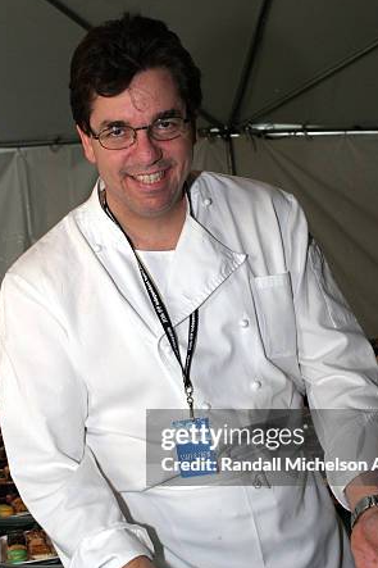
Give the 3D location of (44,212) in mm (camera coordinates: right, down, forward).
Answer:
(-805, -399, 6005)

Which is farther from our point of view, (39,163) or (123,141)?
(39,163)

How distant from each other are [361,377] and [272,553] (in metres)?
0.30

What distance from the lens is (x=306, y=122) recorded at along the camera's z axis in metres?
5.93

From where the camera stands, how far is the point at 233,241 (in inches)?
67.7

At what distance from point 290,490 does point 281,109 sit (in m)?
4.30

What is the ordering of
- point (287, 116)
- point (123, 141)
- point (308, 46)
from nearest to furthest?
point (123, 141) < point (308, 46) < point (287, 116)

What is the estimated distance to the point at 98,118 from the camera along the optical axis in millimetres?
1544

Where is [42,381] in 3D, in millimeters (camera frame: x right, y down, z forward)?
(-210, 140, 1545)

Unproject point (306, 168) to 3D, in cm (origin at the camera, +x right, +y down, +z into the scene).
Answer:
(67, -65, 608)

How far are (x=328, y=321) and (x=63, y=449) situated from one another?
464mm

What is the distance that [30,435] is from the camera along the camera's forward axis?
5.01 ft

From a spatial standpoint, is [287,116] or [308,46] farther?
[287,116]

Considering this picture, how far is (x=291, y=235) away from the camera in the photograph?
175cm

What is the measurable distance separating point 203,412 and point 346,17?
3424 mm

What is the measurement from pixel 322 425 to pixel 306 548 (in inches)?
7.6

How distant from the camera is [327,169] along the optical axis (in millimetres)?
6089

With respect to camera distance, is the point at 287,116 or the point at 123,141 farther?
the point at 287,116

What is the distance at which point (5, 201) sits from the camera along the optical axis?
597 cm

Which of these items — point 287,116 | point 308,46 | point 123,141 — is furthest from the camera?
point 287,116

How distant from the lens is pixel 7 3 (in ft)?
15.0

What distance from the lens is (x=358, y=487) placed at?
153cm

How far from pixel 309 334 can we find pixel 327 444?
177 mm
